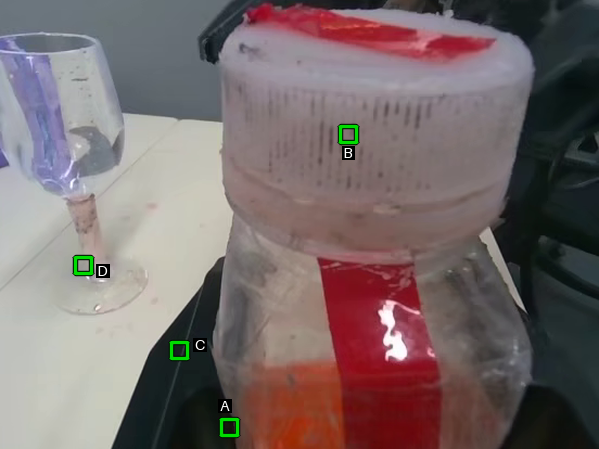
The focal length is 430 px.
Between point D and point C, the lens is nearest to point C.
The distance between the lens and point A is 6.3cm.
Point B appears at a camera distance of 5.7cm.
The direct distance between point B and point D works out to 35.2cm.
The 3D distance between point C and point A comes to 1.3cm.
